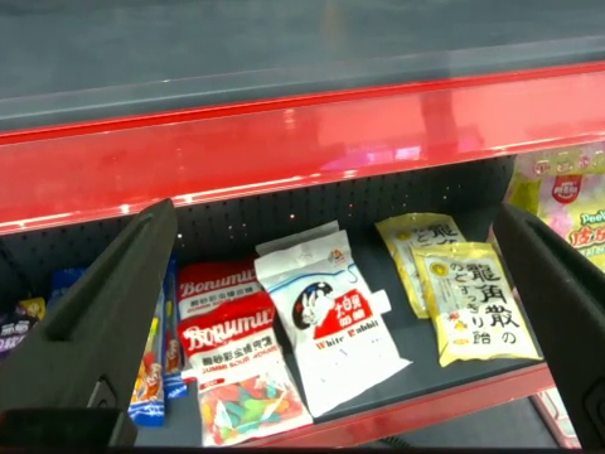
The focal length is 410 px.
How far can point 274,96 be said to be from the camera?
0.180 metres

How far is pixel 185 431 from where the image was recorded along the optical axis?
1.563ft

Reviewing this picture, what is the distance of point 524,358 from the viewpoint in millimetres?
540

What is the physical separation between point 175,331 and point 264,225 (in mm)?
202

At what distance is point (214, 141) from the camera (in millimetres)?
179

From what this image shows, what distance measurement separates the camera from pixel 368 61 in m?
0.196

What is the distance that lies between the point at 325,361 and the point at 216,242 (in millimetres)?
253

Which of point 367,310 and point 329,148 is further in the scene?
point 367,310

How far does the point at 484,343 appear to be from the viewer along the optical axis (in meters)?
0.536

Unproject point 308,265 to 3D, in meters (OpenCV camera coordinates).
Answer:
(0.008, 0.054, 0.581)

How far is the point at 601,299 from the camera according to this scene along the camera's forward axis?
0.091 meters

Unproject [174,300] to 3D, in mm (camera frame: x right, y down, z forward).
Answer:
(-181, 105, 591)

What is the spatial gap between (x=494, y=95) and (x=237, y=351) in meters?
0.415

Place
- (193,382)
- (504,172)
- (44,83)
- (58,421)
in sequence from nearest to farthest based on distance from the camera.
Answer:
1. (58,421)
2. (44,83)
3. (193,382)
4. (504,172)

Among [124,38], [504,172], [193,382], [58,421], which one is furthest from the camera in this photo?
[504,172]

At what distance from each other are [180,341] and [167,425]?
97 mm

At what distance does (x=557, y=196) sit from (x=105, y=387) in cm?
56.0

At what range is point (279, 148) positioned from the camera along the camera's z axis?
0.186 metres

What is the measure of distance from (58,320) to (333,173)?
5.32 inches

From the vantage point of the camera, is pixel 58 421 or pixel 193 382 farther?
pixel 193 382

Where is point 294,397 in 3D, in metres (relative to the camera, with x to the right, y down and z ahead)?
(-0.010, 0.204, 0.494)

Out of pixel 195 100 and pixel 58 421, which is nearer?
pixel 58 421

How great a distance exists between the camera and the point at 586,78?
206 mm
